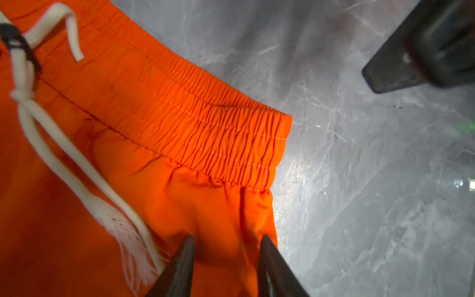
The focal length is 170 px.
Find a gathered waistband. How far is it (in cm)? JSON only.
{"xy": [154, 97], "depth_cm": 10.6}
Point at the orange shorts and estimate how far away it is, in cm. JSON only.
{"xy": [183, 144], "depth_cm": 10.2}
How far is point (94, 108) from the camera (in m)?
0.10
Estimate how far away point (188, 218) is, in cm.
9.5
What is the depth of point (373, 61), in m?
0.08
